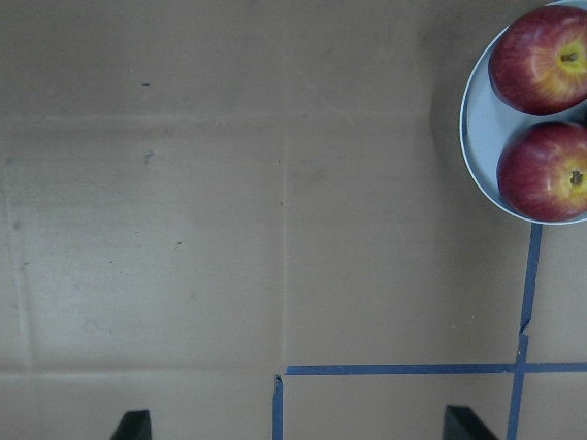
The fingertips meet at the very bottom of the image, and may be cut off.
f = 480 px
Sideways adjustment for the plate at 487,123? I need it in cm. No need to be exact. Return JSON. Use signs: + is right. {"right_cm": 18}
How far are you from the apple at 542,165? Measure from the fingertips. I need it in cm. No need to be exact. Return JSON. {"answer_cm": 31}
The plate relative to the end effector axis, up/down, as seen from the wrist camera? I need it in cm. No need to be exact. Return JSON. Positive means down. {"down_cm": -14}
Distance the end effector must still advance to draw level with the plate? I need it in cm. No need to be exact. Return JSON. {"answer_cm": 27}
